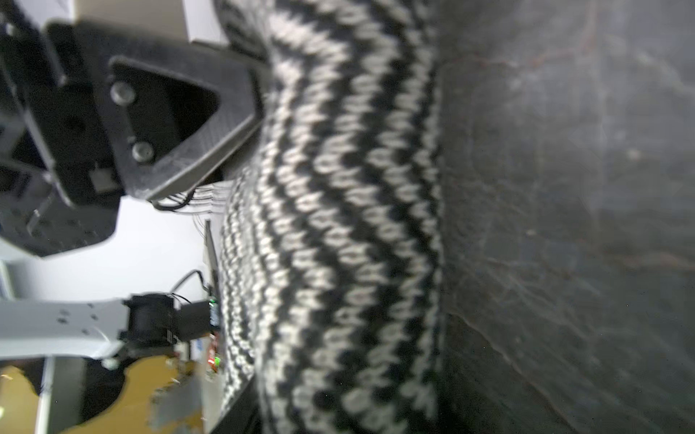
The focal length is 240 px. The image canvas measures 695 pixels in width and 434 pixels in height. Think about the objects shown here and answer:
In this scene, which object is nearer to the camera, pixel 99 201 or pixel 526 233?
pixel 526 233

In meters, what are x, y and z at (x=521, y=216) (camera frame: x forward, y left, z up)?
(0.065, -0.048, 0.000)

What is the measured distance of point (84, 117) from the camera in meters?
0.103

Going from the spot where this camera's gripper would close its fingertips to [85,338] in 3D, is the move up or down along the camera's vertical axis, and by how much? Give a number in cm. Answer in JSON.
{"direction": "down", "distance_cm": 10.4}

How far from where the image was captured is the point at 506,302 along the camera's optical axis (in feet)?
0.223

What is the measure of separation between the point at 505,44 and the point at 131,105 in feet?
0.436

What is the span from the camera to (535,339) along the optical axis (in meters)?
0.062

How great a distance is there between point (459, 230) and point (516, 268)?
0.060 feet

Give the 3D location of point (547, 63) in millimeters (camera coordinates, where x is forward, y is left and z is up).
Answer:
(59, -50, 35)

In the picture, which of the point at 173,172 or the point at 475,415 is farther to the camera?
the point at 173,172

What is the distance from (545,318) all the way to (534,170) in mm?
35

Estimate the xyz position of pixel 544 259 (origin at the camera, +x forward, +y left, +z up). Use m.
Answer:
(0.061, -0.051, -0.010)

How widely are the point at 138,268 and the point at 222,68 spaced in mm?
832

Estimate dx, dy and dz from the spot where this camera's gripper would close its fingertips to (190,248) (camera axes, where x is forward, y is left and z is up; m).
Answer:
(0.633, 0.452, -0.039)

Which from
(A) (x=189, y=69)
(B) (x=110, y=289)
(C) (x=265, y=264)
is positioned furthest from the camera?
(B) (x=110, y=289)

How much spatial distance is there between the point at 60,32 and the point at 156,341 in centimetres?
43.9

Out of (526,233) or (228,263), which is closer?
(526,233)

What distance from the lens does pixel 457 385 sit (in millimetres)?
79

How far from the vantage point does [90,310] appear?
34.1 cm

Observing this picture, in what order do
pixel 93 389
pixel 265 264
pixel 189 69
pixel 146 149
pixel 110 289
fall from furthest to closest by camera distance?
pixel 93 389
pixel 110 289
pixel 146 149
pixel 189 69
pixel 265 264

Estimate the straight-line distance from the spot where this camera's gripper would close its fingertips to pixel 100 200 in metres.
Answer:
0.132

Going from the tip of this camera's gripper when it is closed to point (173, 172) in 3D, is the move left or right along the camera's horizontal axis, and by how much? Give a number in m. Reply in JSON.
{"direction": "left", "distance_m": 0.068}

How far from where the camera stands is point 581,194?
5.5 cm

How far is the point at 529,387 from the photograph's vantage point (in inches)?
2.49

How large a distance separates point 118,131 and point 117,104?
0.035 feet

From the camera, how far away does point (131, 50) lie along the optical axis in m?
0.089

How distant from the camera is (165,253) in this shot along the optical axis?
702 millimetres
